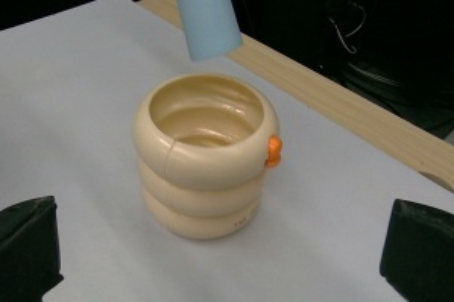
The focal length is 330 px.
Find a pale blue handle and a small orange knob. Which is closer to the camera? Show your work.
Pale blue handle: pixel (210, 25), depth ≈ 16.8 cm
Small orange knob: pixel (275, 146), depth ≈ 21.2 cm
Comparison: 16.8 < 21.2
Closer to the camera: pale blue handle
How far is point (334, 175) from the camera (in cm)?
31.4
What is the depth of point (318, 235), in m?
0.274
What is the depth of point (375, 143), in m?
0.373
